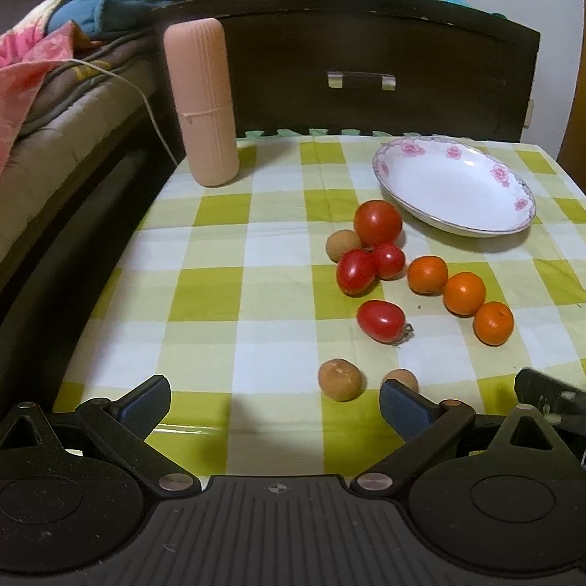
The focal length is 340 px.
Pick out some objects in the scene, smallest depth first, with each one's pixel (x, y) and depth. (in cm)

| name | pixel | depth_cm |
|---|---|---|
| brown round fruit | [404, 376] | 18.8 |
| brown round fruit | [340, 380] | 19.2 |
| orange tomato | [494, 322] | 20.7 |
| red tomato | [383, 321] | 21.6 |
| orange tomato | [464, 293] | 22.3 |
| orange tomato | [426, 275] | 23.5 |
| pink cylindrical bottle | [195, 51] | 23.7 |
| red tomato | [356, 269] | 24.3 |
| red tomato | [390, 260] | 25.2 |
| red tomato | [376, 222] | 26.3 |
| brown round fruit | [341, 242] | 26.5 |
| white floral bowl | [450, 185] | 33.1 |
| dark wooden headboard | [392, 66] | 35.4 |

